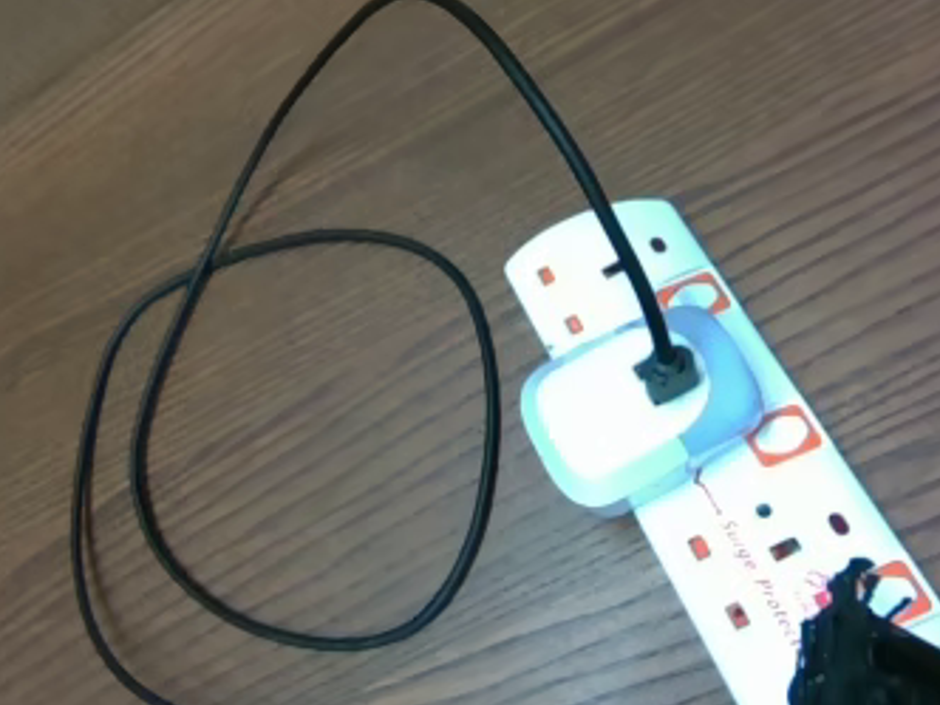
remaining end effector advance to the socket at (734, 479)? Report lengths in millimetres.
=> Something like 172 mm.
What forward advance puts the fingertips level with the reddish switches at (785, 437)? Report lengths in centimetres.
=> 17.8 cm from the fingertips.
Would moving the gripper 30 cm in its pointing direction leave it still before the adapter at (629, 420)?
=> no
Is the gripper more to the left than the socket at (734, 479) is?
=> yes
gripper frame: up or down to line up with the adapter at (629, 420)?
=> In the gripper frame, pointing straight at the adapter at (629, 420) requires the gripper to move down.
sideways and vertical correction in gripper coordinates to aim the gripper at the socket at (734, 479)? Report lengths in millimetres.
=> The in-plane displacement from the gripper axis to the socket at (734, 479) amounts to 118 mm to the right and 99 mm down.
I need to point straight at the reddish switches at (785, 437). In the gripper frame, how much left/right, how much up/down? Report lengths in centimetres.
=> Shift 13.5 cm to the right and 8.7 cm down.
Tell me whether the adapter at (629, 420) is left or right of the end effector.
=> Right, that's it.
